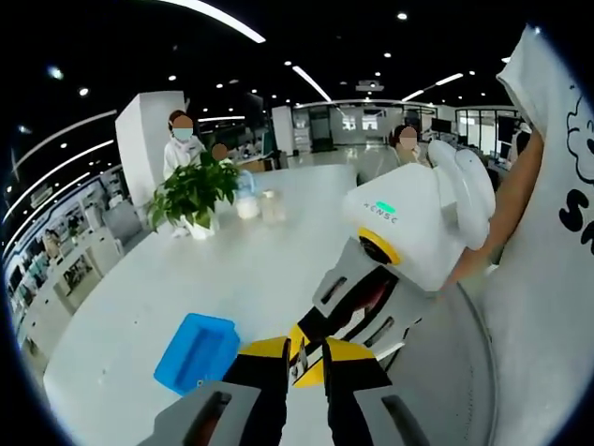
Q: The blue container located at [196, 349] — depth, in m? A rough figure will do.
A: 0.31
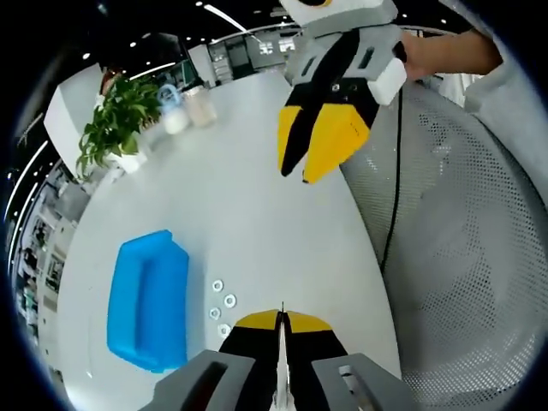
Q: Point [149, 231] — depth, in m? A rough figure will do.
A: 0.27
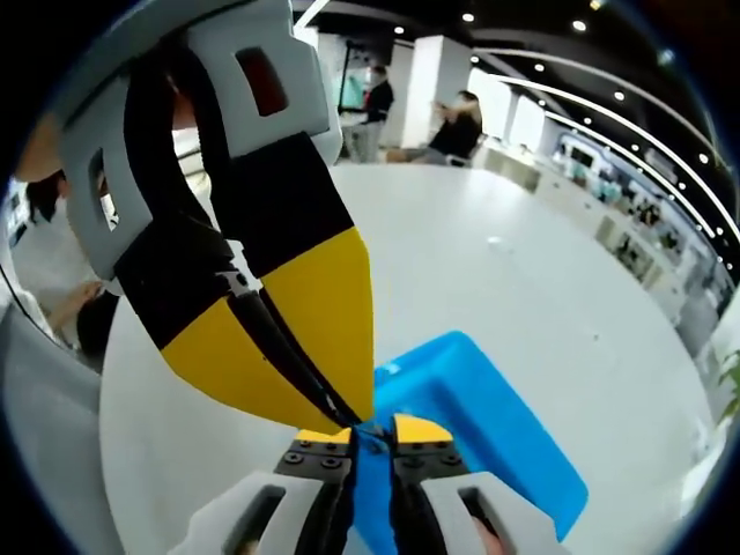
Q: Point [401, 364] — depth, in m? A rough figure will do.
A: 0.15
